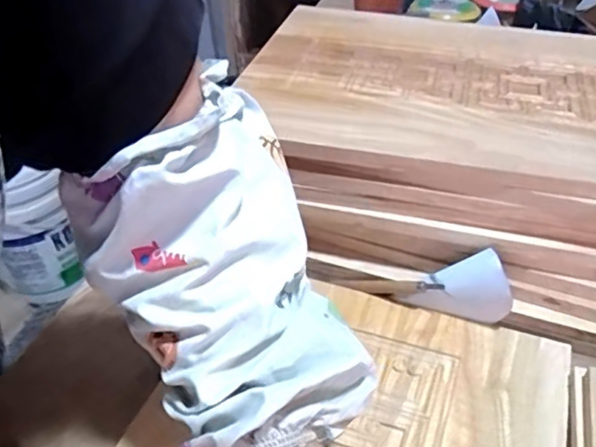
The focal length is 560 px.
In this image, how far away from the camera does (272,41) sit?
2.152 ft

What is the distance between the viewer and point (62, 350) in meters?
0.523

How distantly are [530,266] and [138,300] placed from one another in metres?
0.341

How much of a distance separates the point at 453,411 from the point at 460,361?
1.99 inches

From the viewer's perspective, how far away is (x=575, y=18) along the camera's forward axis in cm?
79.6

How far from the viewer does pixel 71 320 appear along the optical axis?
1.782 feet

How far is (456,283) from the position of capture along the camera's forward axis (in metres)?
0.495

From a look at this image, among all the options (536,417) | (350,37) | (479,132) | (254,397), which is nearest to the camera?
(254,397)

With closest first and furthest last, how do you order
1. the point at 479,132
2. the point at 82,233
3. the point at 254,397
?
the point at 254,397 → the point at 82,233 → the point at 479,132

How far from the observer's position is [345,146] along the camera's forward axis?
49.4 cm

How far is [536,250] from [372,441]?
21.9 cm

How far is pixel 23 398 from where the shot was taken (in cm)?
49.1

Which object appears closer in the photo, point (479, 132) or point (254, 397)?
point (254, 397)

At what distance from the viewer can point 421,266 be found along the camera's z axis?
53.4cm

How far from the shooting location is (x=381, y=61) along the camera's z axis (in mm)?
622

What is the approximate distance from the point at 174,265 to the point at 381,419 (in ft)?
0.747

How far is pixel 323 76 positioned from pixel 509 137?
0.665 feet

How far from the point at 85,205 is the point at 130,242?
3.2 cm

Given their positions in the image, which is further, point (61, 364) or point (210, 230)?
point (61, 364)

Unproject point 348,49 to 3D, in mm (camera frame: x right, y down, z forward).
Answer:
(61, -197, 656)

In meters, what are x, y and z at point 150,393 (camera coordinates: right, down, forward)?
(-0.123, 0.145, 0.478)

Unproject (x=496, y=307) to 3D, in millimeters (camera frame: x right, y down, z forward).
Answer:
(176, 75, 476)
